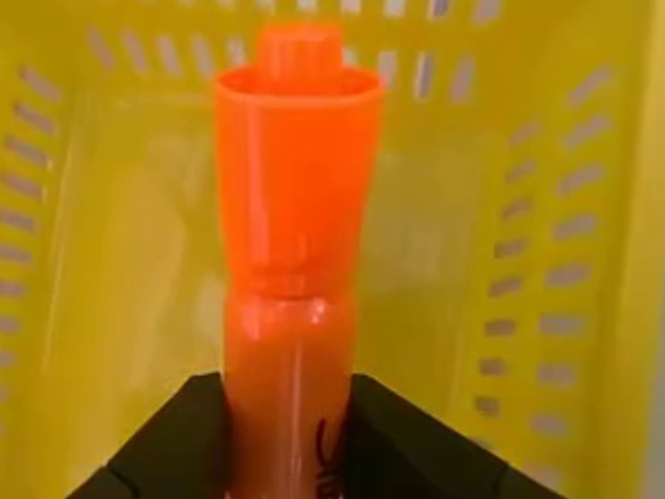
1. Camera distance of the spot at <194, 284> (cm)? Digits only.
14.7
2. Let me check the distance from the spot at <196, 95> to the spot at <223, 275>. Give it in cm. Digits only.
3.8
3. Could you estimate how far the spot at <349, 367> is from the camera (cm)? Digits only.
9.2
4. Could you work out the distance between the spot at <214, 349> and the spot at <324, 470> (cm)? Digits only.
6.0
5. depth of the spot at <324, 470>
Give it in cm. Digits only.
9.1
